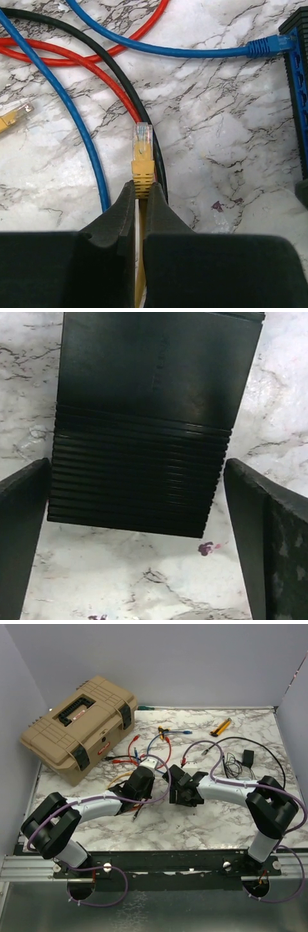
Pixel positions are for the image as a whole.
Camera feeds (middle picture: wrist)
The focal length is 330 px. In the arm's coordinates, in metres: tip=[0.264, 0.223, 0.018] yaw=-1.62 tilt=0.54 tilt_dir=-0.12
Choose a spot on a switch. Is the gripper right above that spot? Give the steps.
Switch: at (155, 363)
Spot straight below the gripper: (139, 467)
Error right in the image ≈ 0.007 m
Error up in the image ≈ 0.050 m
Image right, in the arm's axes = (cos(yaw), sin(yaw)) = (cos(-1.62), sin(-1.62)) = (-0.049, -0.999)
Image up, in the arm's axes = (-sin(yaw), cos(yaw)) = (0.999, -0.049)
Move = error right × image right + error up × image up = 0.007 × (-0.049, -0.999) + 0.050 × (0.999, -0.049) = (0.050, -0.009) m
New position = tip + move = (0.264, 0.223) + (0.050, -0.009) = (0.314, 0.214) m
Length of the move = √(0.050² + (-0.009)²) = 0.051 m
Lined up (within 0.02 m)? 0.051 ≥ 0.02, so no
